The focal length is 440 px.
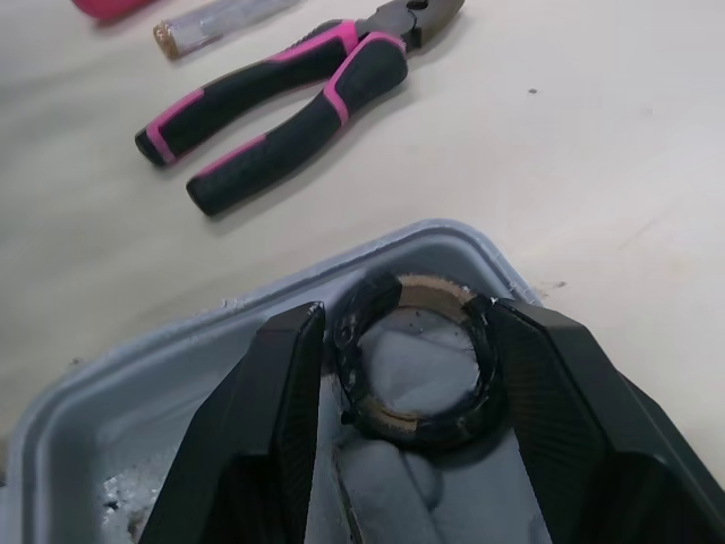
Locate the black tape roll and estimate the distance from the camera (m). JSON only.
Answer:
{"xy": [425, 292], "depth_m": 0.118}

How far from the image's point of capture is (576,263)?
0.14 metres

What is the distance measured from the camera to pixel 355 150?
0.18 m

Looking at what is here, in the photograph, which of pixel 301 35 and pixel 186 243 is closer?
pixel 186 243

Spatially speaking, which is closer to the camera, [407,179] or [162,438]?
[162,438]

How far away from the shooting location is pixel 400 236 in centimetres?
12.1

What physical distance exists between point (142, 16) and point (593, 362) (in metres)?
0.30

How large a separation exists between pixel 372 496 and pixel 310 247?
0.09 meters

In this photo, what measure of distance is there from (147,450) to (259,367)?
0.06m

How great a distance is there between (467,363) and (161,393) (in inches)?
3.14

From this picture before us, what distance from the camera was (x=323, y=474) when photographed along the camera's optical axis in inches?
4.08

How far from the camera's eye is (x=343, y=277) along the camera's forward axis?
0.12m

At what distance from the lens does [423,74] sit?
0.670 feet

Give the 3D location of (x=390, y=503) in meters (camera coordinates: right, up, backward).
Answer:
(0.005, -0.049, -0.093)

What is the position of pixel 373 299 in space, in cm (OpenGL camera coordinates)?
(0.2, -0.7, -11.5)

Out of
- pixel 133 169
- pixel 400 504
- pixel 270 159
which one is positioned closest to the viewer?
pixel 400 504

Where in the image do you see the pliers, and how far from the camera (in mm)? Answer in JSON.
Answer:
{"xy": [255, 91], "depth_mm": 181}

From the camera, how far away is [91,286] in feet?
0.50

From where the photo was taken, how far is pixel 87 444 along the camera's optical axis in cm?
10.8
